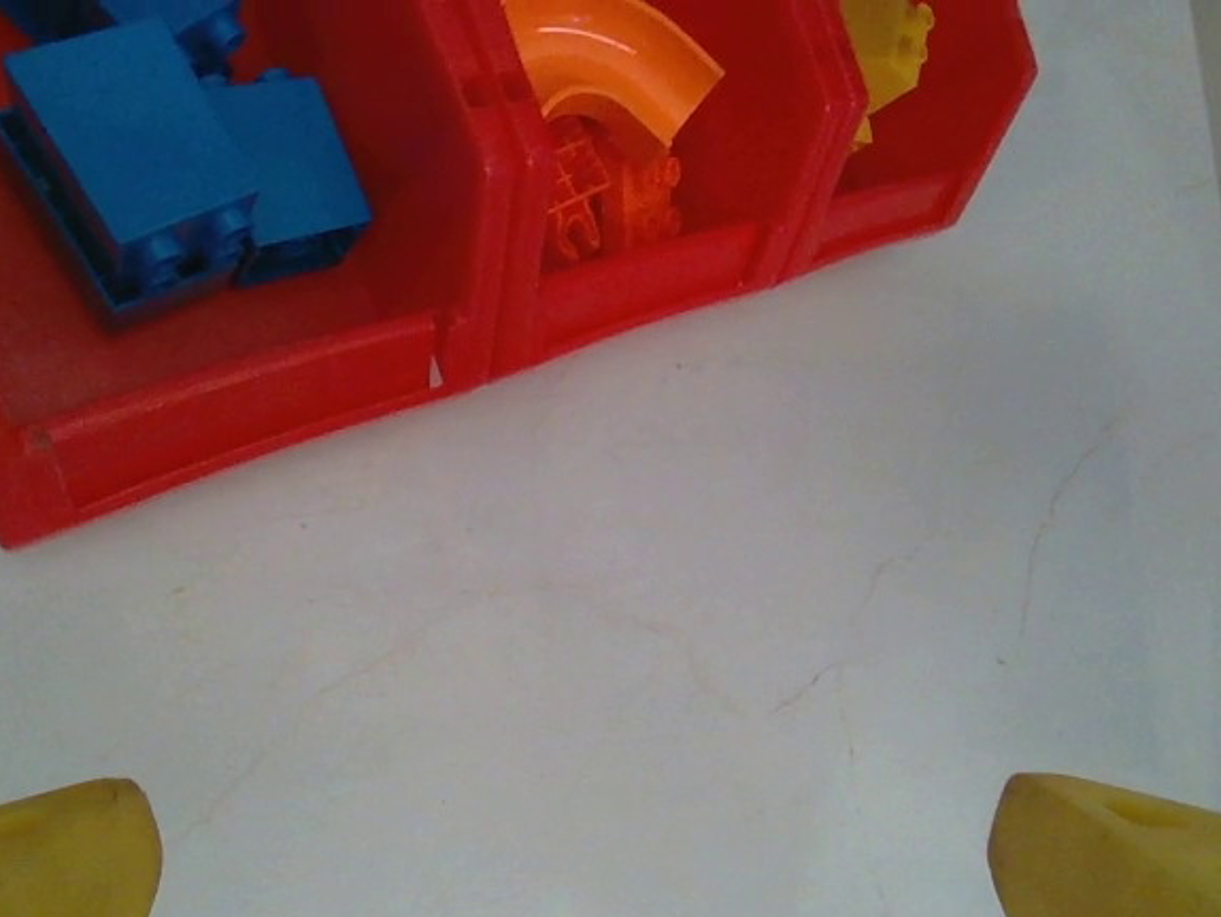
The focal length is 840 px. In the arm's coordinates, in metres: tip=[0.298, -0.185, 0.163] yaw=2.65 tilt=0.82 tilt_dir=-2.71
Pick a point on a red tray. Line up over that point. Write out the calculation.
Red tray: at (69, 420)
Where the gripper would land: (265, 730)
Error right in the picture: about -0.051 m
Error up in the picture: about 0.065 m
Picture right, in the arm's axes = (cos(yaw), sin(yaw)) = (cos(2.65), sin(2.65)) = (-0.882, 0.472)
Picture up, in the arm's axes = (-sin(yaw), cos(yaw)) = (-0.472, -0.882)
Move = error right * picture right + error up * picture up = -0.051 * (-0.882, 0.472) + 0.065 * (-0.472, -0.882) = (0.014, -0.081) m
Target = tip + move = (0.298, -0.185) + (0.014, -0.081) = (0.312, -0.266) m
Distance to move = sqrt(0.014^2 + (-0.081)^2) = 0.082 m
Lined up already (within 0.02 m)? 0.082 >= 0.02, so no
